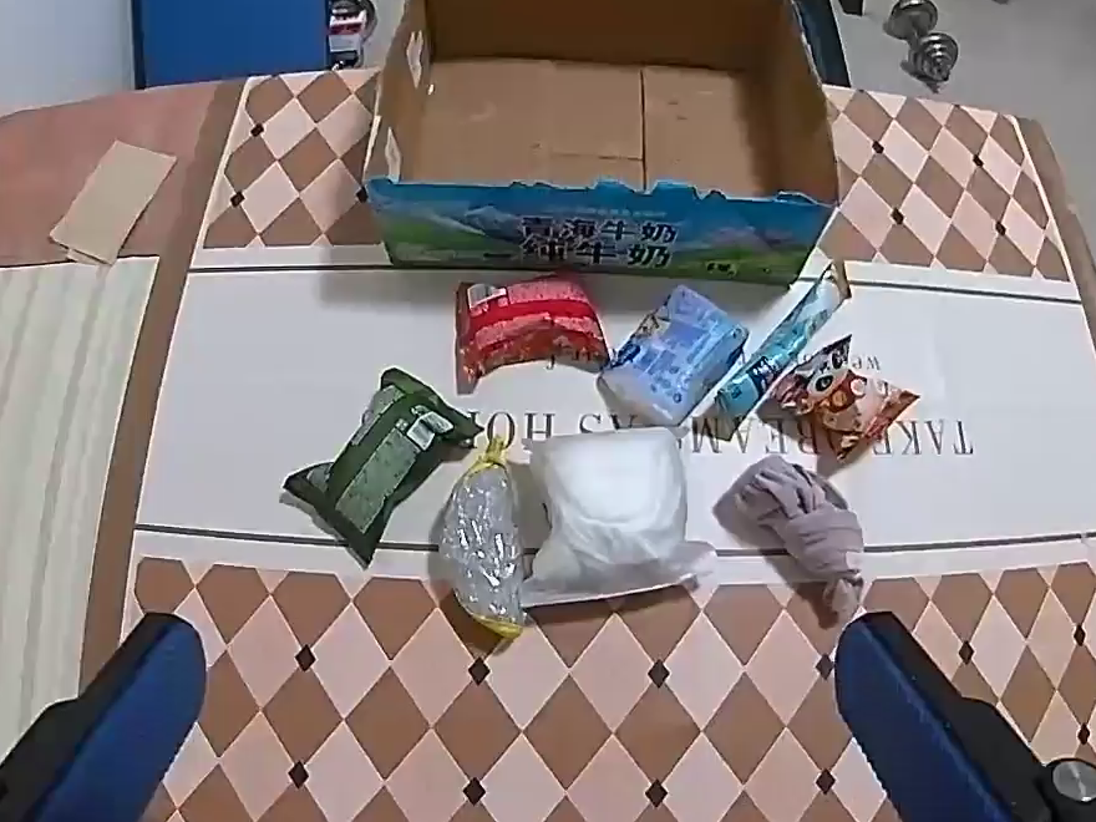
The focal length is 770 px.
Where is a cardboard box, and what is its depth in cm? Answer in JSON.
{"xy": [558, 117], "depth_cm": 62.5}
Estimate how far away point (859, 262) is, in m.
0.574
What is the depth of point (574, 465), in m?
0.464
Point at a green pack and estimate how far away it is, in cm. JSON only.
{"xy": [412, 426], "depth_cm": 48.2}
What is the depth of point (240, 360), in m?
0.549
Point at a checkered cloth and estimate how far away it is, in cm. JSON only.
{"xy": [661, 730], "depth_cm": 44.4}
